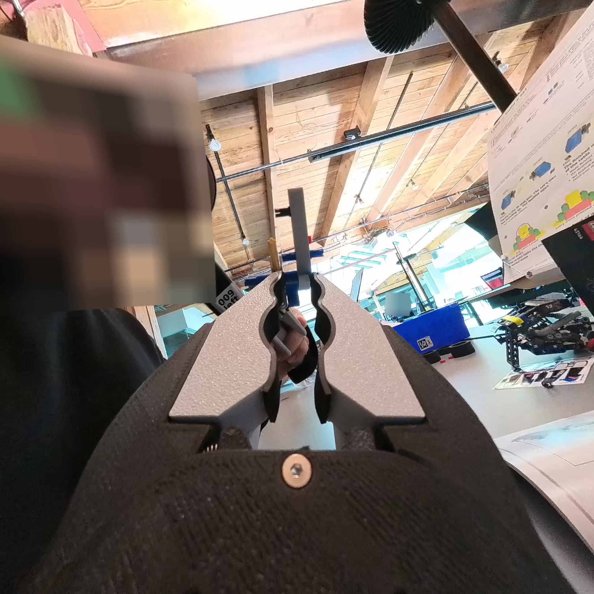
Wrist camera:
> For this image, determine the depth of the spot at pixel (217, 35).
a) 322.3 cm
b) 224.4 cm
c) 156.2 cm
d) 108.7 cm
c)
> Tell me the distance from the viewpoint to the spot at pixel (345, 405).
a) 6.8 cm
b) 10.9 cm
a)
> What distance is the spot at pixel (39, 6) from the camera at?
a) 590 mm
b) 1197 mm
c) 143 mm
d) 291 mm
b)
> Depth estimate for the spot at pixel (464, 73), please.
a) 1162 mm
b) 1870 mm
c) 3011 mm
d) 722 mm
c)
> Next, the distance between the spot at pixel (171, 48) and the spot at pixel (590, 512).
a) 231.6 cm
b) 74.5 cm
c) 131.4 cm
a)
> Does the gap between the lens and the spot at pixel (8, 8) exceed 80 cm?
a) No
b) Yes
b)
